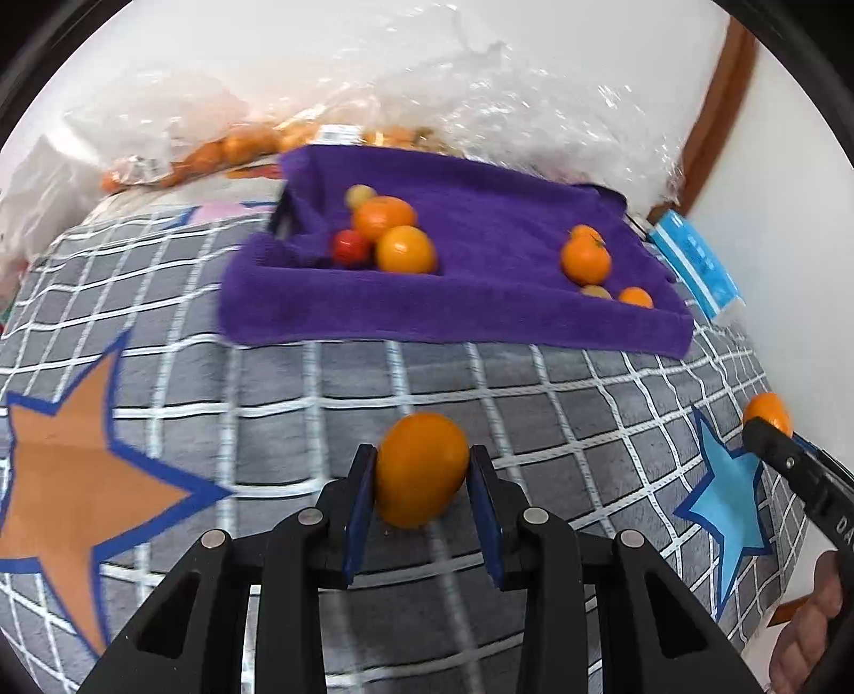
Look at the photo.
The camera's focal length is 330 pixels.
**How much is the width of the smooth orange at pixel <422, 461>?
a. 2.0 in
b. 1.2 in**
b

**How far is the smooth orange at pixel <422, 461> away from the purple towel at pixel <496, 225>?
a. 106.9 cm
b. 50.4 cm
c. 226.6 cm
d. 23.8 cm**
d

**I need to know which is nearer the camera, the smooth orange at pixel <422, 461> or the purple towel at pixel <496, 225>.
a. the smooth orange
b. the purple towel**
a

